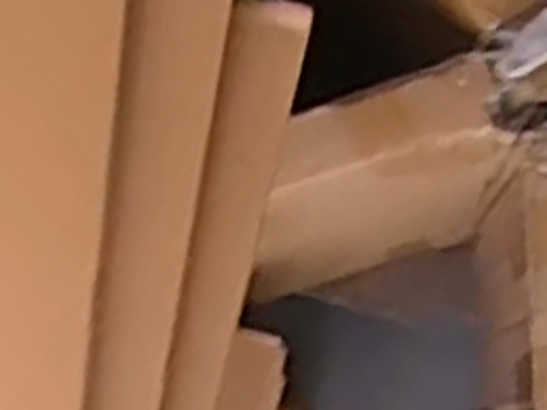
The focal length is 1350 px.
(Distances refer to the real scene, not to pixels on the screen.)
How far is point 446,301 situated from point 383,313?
0.062m

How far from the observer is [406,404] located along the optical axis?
4.317 ft

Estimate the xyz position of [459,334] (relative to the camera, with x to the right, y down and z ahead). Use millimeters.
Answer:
(178, 125, 1296)

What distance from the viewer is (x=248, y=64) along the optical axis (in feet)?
2.274

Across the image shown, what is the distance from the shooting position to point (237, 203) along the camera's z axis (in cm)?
68.9

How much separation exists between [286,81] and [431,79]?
234 millimetres

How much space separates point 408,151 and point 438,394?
1.488ft

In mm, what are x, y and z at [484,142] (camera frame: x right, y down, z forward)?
(146, -43, 930)

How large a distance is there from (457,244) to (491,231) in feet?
0.776

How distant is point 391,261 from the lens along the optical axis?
4.169 ft

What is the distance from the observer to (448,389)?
130.9cm

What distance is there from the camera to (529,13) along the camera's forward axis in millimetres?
941

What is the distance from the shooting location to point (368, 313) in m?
1.301

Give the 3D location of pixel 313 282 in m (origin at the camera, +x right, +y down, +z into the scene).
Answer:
(0.038, 0.073, 1.287)

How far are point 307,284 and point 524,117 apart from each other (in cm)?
41.9

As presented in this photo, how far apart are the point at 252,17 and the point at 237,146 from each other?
6.6 cm

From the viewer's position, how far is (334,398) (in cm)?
131.9

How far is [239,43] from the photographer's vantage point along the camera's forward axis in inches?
27.14
